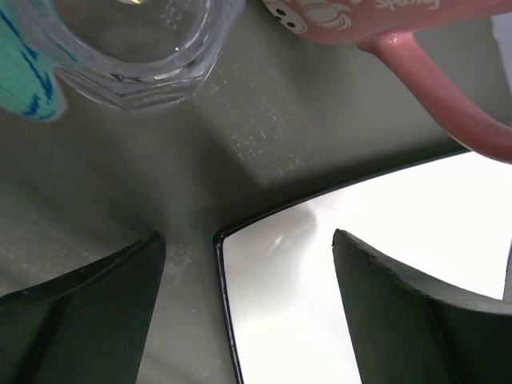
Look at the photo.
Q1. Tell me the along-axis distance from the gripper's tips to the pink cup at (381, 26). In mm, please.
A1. I'd say 29 mm.

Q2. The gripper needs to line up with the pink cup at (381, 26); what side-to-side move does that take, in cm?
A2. Best guess: 4.5 cm right.

